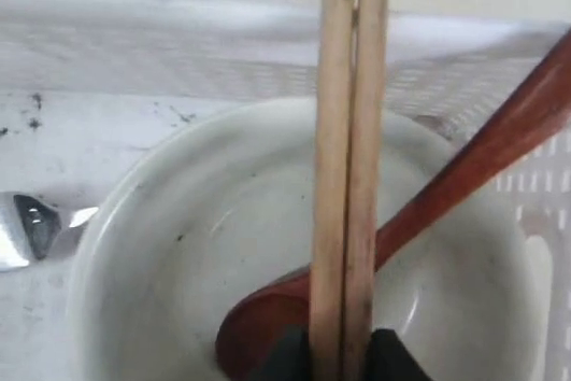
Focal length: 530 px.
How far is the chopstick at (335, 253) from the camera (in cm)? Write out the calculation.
Physical size: about 1.2 cm
Edges: (313, 253), (373, 255)
Size in pixels = sqrt((373 - 313)^2 + (255 - 253)^2) = 60 px
Distance from the camera = focal length * physical size / size in pixels = 530 * 1.2 / 60 = 10.6 cm
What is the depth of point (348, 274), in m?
0.106
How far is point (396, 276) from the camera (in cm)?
20.1
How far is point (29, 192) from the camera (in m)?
0.195
